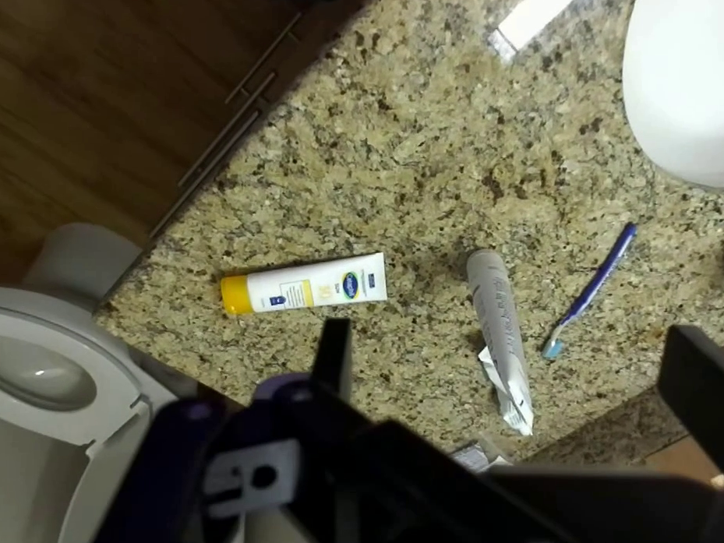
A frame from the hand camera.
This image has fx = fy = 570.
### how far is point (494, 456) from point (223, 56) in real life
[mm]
1072 millimetres

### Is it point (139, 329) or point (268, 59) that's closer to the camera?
point (139, 329)

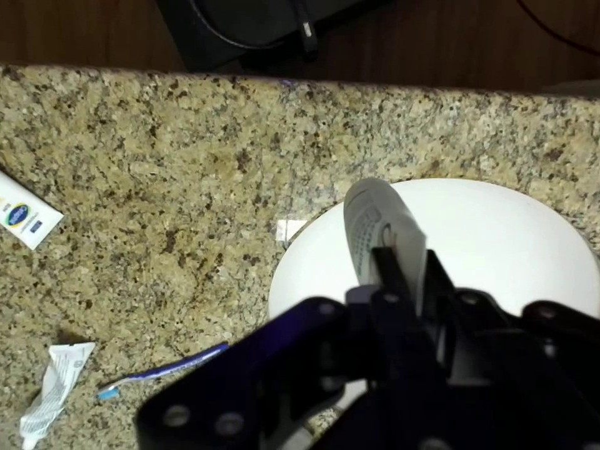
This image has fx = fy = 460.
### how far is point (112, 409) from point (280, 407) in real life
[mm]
602 millimetres

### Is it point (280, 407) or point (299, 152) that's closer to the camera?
point (280, 407)

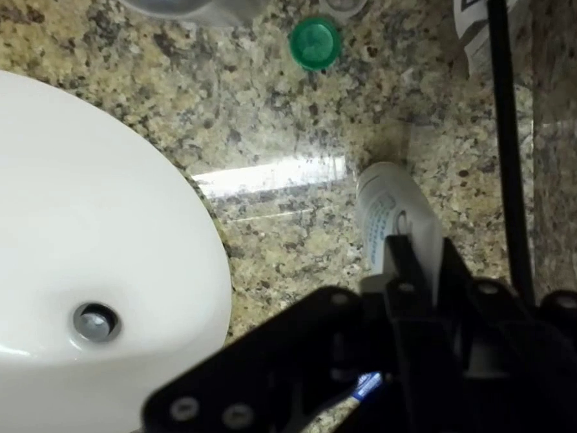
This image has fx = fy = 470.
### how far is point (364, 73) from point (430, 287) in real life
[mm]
199 millimetres

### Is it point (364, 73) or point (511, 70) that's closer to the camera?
point (511, 70)

